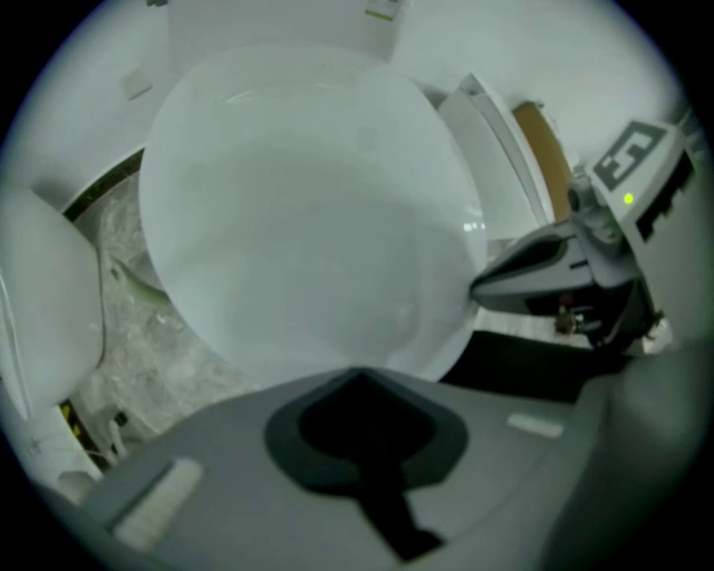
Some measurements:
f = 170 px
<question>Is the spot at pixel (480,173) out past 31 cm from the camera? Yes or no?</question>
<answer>Yes.</answer>
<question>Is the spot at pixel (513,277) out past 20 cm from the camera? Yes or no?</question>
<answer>No.</answer>
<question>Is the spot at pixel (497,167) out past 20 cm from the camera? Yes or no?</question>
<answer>Yes.</answer>
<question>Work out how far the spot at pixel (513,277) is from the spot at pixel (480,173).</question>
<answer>Close to 66.5 cm.</answer>
